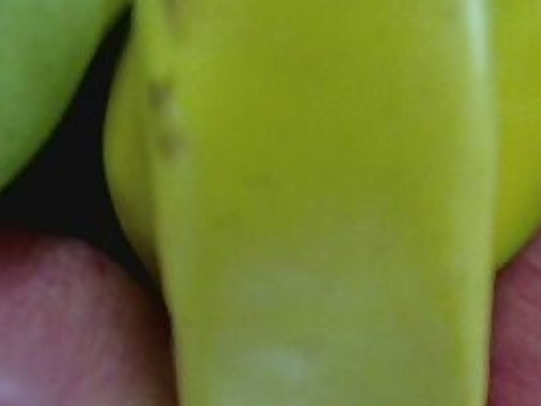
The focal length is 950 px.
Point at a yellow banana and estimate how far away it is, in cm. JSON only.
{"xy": [320, 101], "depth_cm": 8.0}
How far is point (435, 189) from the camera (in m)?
0.09
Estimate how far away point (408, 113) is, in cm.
8.1
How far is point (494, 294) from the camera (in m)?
0.14
